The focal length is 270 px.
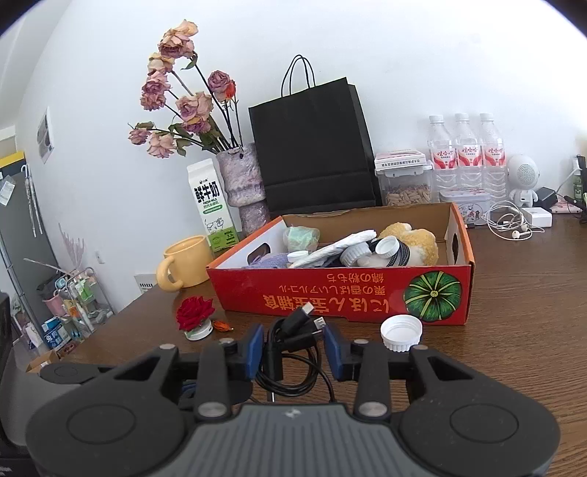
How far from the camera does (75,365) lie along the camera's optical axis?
0.136 metres

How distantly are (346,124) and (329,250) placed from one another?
12.86 inches

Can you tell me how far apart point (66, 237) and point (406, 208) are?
2256 millimetres

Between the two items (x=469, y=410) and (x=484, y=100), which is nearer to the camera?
(x=469, y=410)

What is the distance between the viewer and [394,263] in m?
0.307

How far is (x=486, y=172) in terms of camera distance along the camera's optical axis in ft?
1.528

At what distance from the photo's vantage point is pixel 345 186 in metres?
0.557

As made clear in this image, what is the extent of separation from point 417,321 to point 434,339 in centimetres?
2.6

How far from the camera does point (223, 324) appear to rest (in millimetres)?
340

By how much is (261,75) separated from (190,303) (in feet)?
2.044

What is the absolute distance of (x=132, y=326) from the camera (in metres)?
0.417

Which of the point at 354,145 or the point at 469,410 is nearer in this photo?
the point at 469,410

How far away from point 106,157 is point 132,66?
0.452m

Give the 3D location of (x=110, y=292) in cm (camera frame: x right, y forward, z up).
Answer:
(-121.0, 150.4, -18.2)

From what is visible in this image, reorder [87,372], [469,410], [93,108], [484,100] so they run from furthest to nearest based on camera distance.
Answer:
[93,108] > [484,100] > [87,372] > [469,410]

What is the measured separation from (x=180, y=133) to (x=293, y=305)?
23.37 inches

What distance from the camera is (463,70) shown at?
412mm

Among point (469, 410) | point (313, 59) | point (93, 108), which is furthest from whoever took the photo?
point (93, 108)

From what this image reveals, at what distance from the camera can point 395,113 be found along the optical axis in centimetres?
53.2

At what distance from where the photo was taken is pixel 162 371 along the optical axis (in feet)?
0.229

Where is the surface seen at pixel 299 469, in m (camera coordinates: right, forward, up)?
(0.001, 0.039, -0.037)

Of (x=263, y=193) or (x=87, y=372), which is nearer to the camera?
(x=87, y=372)

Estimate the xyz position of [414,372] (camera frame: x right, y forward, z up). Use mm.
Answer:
(38, 76, -34)
